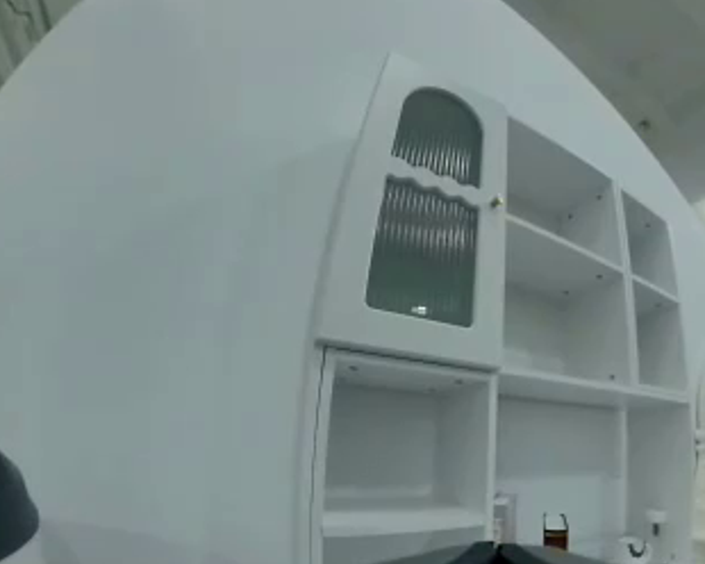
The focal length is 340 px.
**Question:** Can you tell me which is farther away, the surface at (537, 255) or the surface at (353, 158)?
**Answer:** surface at (537, 255)

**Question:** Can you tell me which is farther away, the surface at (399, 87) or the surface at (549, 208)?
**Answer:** surface at (549, 208)

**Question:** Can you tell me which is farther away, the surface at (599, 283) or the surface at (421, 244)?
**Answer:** surface at (599, 283)

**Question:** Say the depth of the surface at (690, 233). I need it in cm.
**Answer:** 136.6

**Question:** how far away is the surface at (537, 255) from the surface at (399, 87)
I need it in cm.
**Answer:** 48.8

